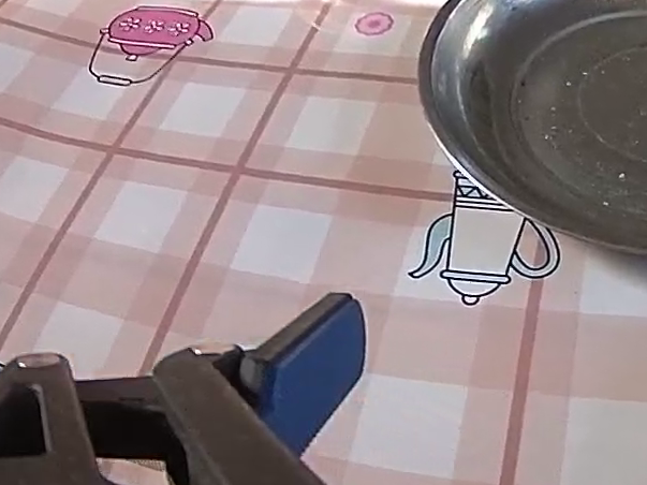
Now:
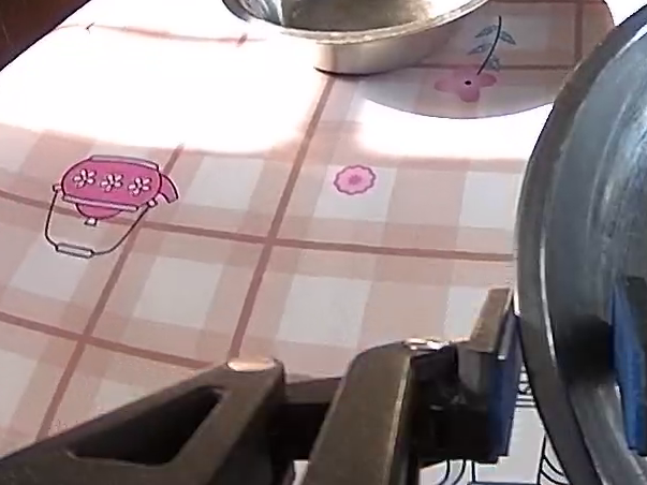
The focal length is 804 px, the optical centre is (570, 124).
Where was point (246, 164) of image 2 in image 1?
[277, 12]
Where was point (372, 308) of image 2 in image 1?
[375, 124]
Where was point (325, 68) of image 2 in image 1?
out of view
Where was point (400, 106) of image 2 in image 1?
out of view
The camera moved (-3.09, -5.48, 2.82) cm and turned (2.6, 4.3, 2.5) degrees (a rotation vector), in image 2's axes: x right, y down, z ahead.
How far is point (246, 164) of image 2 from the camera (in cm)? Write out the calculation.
In image 1: (277, 12)
Lens distortion: too large to triangulate
Estimated depth: about 37.1 cm
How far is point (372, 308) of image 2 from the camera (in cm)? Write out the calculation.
In image 1: (375, 124)
Lens distortion: too large to triangulate
Estimated depth: about 31.3 cm
